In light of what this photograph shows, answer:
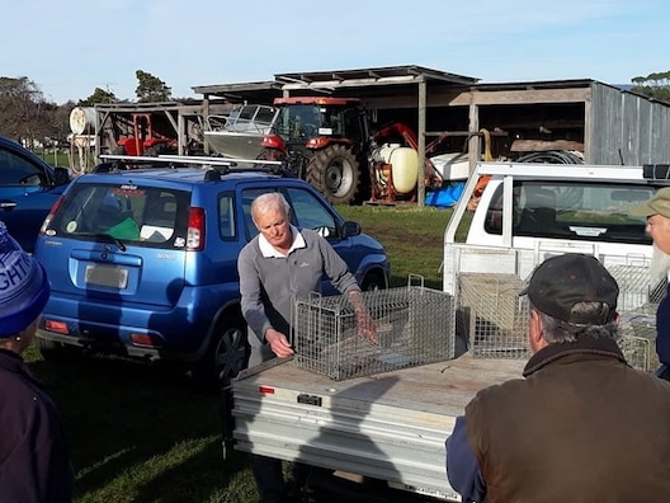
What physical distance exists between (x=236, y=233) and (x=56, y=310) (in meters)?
1.52

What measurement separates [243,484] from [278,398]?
161cm

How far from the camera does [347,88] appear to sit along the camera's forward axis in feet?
85.7

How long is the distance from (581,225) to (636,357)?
2867mm

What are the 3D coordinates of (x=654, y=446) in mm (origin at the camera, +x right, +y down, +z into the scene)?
(787, 482, 2379)

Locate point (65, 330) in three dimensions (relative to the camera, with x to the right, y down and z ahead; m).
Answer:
(-2.07, 0.61, 7.04)

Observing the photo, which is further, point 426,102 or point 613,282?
point 426,102

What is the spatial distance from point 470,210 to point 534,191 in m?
12.6

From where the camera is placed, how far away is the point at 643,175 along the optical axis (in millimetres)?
6731

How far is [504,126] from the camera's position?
93.3ft

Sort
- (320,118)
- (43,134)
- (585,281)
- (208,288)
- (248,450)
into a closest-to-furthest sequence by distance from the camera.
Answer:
1. (585,281)
2. (248,450)
3. (208,288)
4. (320,118)
5. (43,134)

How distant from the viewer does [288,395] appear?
13.5 feet

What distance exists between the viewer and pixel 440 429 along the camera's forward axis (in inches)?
148

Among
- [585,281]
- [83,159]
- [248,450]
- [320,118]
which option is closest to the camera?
[585,281]

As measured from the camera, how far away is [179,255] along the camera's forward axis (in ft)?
22.3

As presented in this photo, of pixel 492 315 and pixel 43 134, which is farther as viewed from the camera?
pixel 43 134

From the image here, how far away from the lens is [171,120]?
29.5m

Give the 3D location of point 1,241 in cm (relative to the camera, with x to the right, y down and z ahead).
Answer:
(-82, -2, 225)

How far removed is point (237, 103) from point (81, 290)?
71.8 ft

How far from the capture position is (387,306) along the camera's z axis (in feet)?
16.0

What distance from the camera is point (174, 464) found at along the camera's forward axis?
5.78m

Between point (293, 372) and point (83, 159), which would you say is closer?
point (293, 372)

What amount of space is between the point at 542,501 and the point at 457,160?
24062 mm
